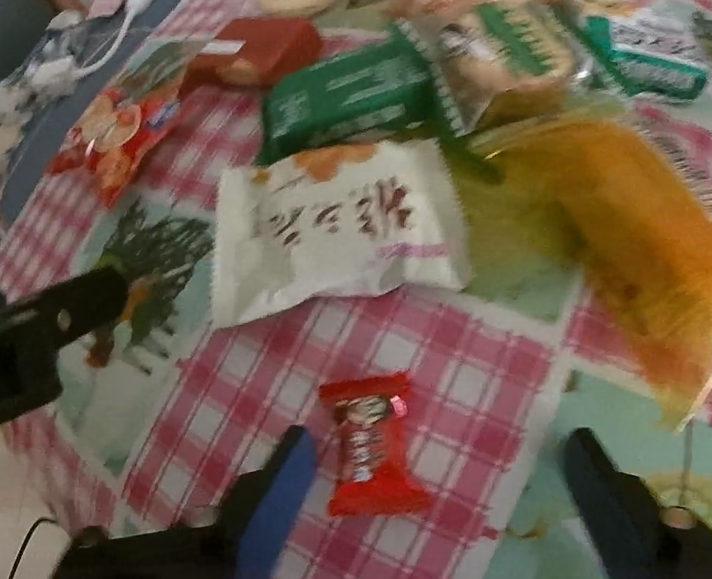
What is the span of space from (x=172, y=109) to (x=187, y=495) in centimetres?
18.9

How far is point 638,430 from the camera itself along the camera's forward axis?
0.101 m

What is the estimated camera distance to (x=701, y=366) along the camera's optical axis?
0.081 m

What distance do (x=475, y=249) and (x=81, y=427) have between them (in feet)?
0.583

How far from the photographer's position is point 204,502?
0.414ft

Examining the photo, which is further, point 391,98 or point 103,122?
point 103,122

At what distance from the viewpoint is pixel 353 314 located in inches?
5.57

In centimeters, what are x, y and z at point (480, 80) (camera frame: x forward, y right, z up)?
(12.2, 3.7, 6.8)

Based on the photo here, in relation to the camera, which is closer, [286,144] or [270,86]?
[286,144]

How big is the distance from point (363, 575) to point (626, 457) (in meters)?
0.086

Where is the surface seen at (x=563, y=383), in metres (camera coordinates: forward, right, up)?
(0.114, 0.061, -0.028)

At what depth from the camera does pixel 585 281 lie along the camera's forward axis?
0.124m

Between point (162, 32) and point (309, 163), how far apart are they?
272mm

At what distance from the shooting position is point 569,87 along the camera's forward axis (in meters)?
0.119

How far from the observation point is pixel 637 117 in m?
0.099

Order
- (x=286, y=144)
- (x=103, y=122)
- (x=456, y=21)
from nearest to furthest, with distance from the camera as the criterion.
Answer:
(x=456, y=21) < (x=286, y=144) < (x=103, y=122)

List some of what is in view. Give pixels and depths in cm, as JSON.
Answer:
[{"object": "white packet", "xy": [338, 228], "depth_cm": 13.1}, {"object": "small red candy", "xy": [370, 443], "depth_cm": 11.1}]

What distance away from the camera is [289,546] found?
0.375ft
